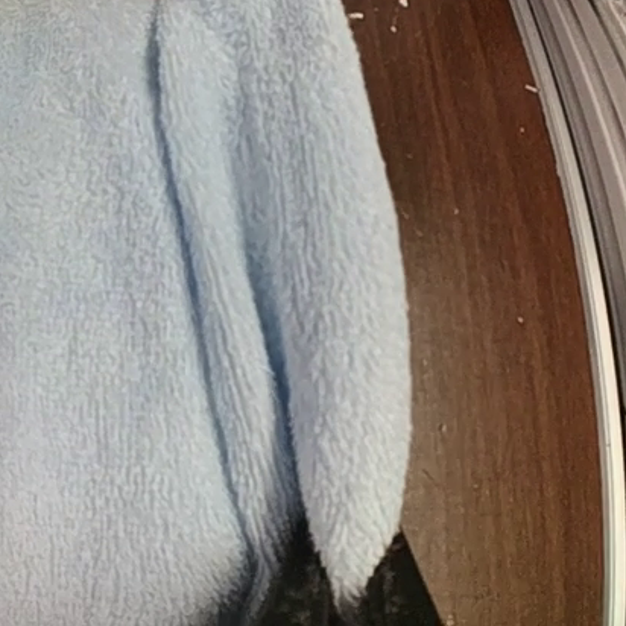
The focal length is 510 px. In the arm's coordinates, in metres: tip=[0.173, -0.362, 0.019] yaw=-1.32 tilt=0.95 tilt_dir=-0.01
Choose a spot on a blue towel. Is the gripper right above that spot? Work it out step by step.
Blue towel: at (126, 338)
Where the gripper would land: (329, 541)
Gap right in the image: about -0.047 m
Gap up in the image: about 0.037 m
Image right, in the arm's axes = (cos(yaw), sin(yaw)) = (cos(-1.32), sin(-1.32)) = (0.248, -0.969)
Image up, in the arm's axes = (-sin(yaw), cos(yaw)) = (0.969, 0.248)
Move = gap right * image right + gap up * image up = -0.047 * (0.248, -0.969) + 0.037 * (0.969, 0.248) = (0.024, 0.055) m
Target = tip + move = (0.173, -0.362) + (0.024, 0.055) = (0.197, -0.307) m
Length of the move = sqrt(0.024^2 + 0.055^2) = 0.060 m
Lined up (within 0.02 m)? 0.060 >= 0.02, so no
